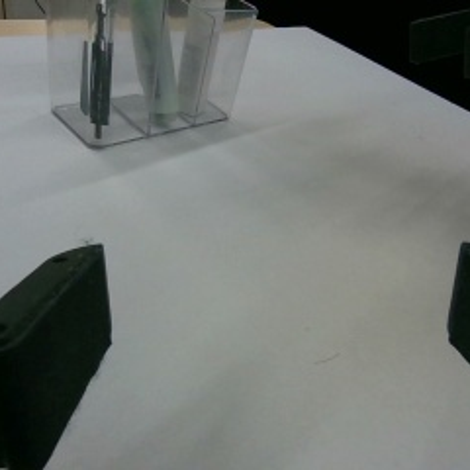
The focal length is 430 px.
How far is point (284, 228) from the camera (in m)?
0.262
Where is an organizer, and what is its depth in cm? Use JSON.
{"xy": [147, 55], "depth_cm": 25.4}
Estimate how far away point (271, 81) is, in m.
0.441
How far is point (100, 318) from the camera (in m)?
0.087
